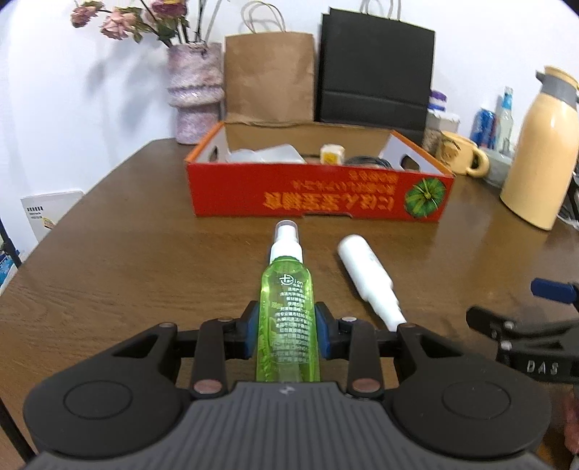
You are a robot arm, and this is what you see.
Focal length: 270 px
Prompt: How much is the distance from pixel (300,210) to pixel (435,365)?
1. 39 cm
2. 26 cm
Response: 2

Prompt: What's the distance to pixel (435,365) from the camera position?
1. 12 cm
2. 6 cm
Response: 2

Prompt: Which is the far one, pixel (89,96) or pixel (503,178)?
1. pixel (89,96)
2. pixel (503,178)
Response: 1

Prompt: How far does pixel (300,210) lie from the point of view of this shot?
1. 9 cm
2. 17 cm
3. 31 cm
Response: 3

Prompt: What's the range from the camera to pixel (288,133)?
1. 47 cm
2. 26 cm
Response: 1

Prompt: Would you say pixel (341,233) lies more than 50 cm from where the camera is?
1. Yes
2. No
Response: 2

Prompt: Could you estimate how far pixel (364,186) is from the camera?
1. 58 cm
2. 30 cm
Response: 2

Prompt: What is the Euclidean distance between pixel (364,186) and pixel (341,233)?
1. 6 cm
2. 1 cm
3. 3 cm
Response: 1

